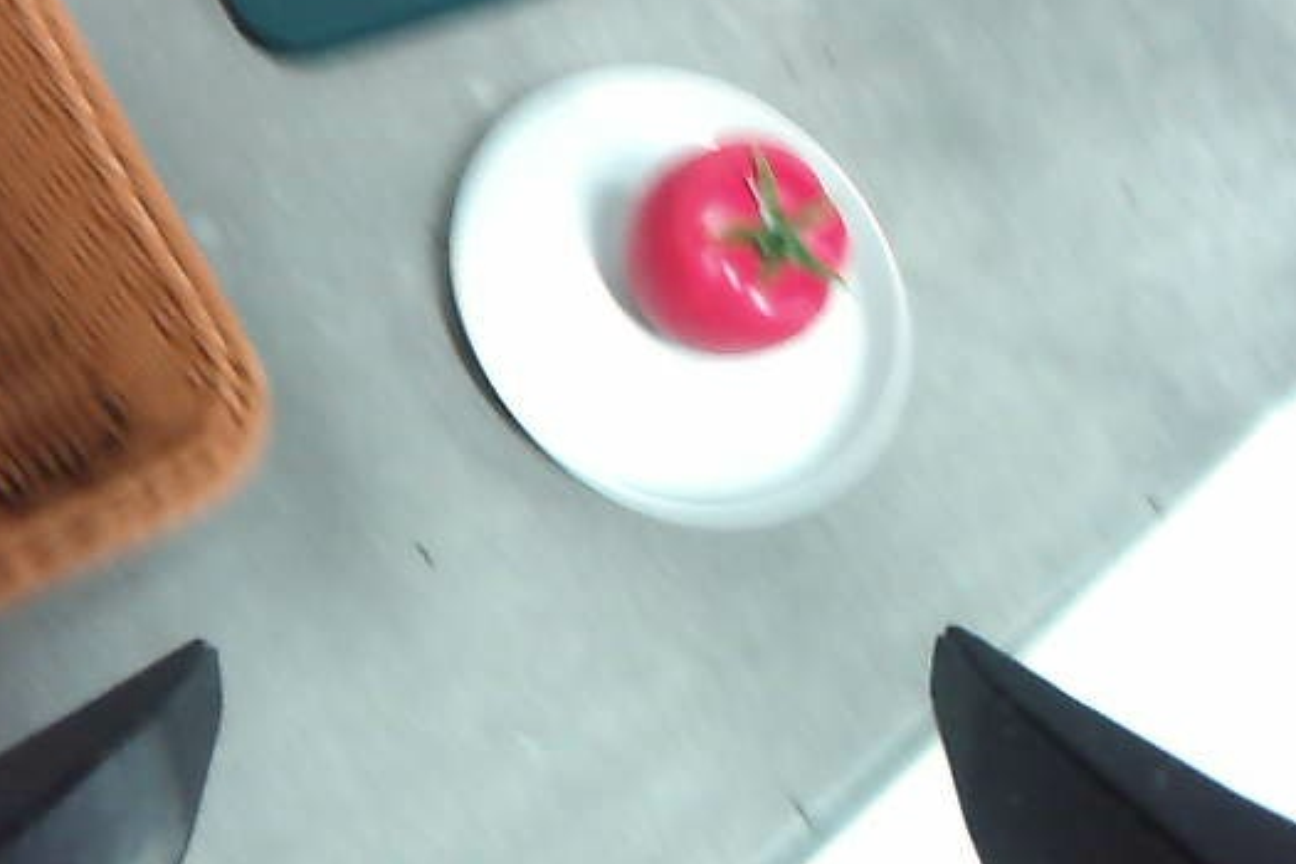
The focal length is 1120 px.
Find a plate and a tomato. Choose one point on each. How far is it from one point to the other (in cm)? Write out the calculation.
Plate: at (692, 438), depth ≈ 42.5 cm
Tomato: at (741, 235), depth ≈ 39.9 cm
Offset across the image ≈ 7.5 cm
Depth offset = 42.5 - 39.9 = 2.6 cm
Distance = sqrt(offset across the image^2 + depth offset^2) = sqrt(7.5^2 + 2.6^2) = 7.9 cm
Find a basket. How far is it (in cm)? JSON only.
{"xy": [16, 388], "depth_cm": 34.6}
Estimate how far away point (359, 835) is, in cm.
34.4
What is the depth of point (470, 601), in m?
0.380
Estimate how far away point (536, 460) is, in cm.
40.5
